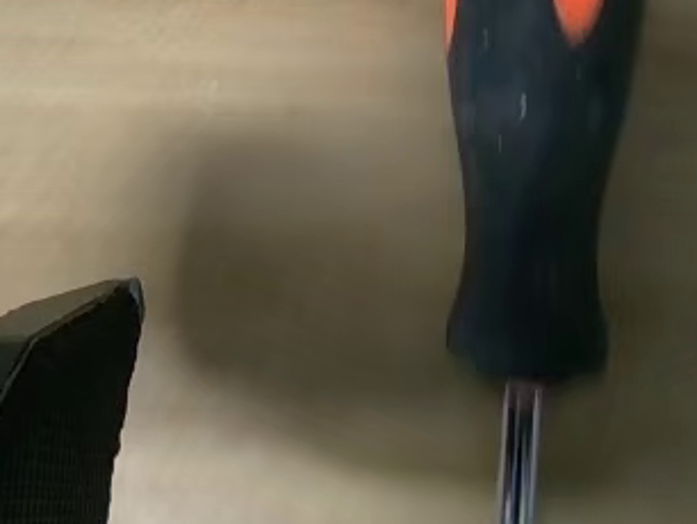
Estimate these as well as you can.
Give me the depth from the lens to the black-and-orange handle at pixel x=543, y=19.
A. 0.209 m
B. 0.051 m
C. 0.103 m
C. 0.103 m
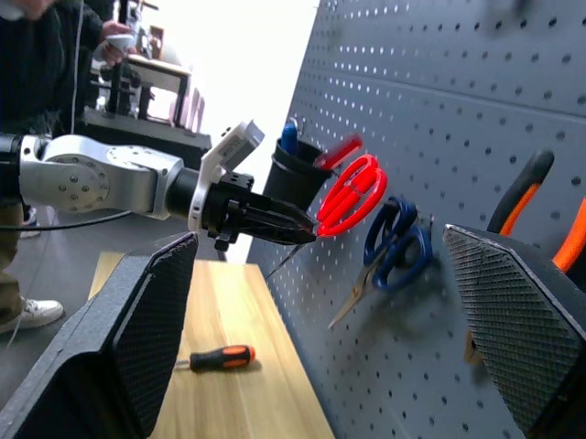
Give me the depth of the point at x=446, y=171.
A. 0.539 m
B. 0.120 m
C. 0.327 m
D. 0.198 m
C. 0.327 m
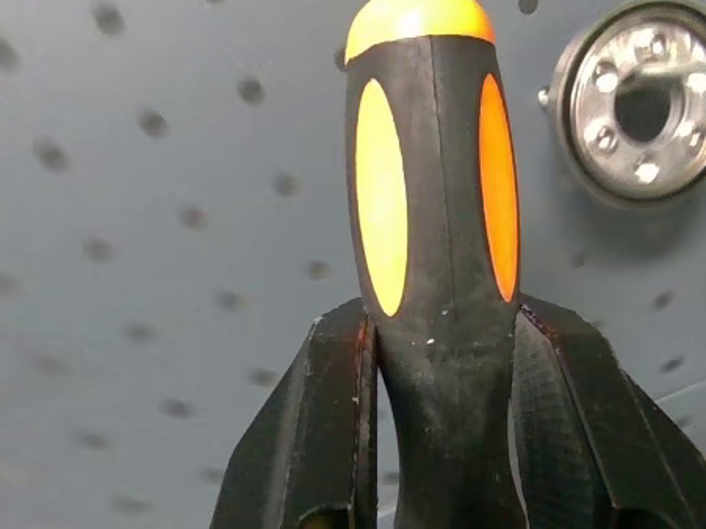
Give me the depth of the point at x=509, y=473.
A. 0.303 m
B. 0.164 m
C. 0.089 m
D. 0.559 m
C. 0.089 m
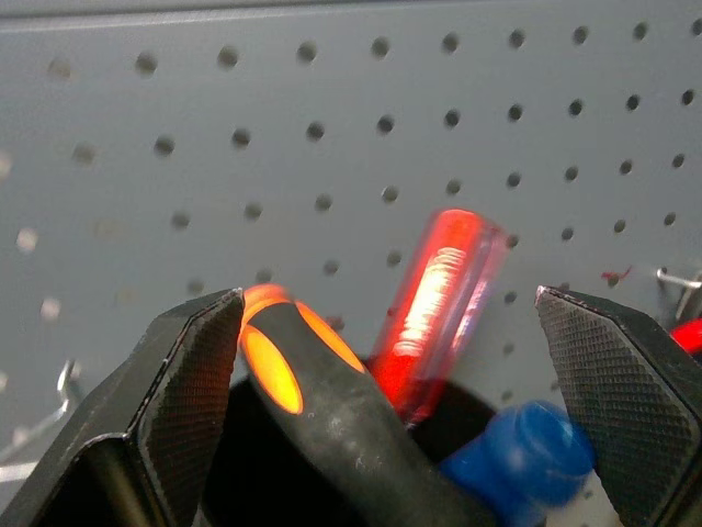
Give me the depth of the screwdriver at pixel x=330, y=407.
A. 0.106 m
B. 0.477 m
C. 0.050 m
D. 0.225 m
A. 0.106 m
